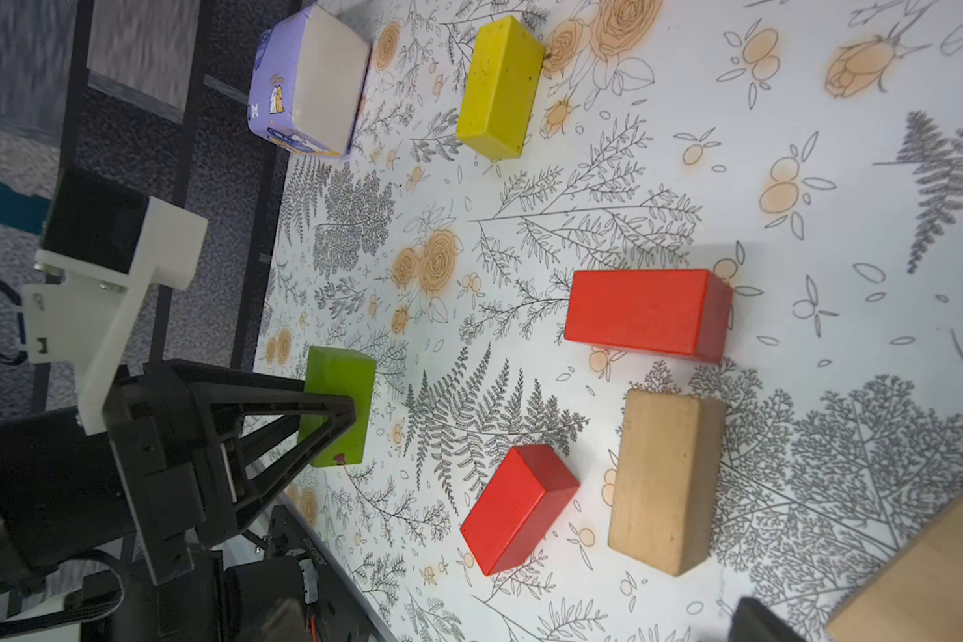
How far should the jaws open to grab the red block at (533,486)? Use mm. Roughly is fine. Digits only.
37

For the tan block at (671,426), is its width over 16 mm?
Yep.

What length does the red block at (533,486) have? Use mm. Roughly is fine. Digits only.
65

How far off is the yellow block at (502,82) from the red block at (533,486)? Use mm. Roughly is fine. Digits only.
205

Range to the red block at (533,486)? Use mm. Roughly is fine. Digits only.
200

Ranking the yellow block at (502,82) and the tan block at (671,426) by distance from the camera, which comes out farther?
yellow block

